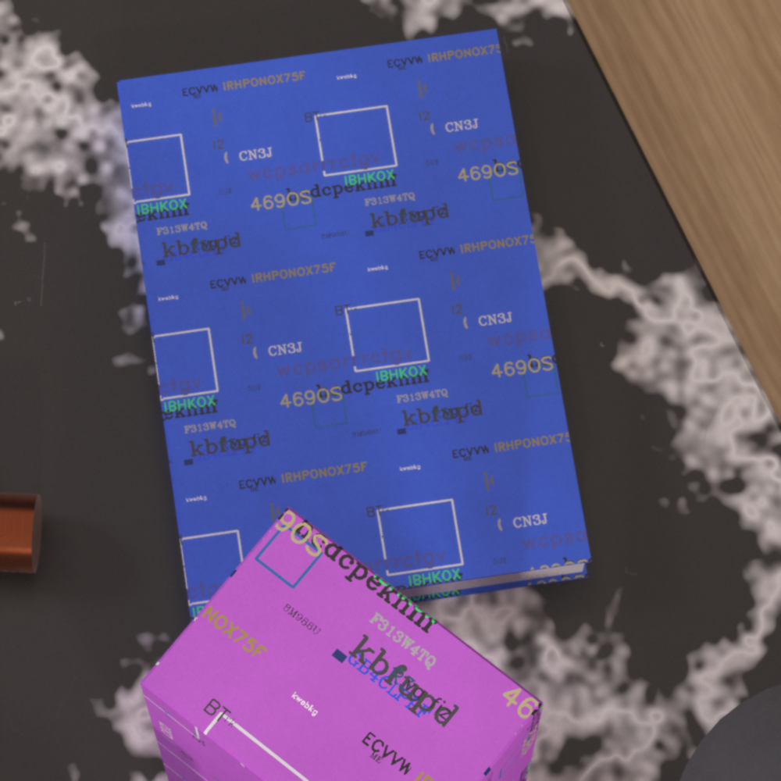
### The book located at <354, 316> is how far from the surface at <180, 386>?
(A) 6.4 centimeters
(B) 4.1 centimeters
A

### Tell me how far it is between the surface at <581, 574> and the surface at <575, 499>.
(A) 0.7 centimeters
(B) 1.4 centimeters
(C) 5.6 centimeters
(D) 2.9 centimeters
D

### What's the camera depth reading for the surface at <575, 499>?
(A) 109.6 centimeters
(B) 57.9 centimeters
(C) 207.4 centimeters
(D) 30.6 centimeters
A

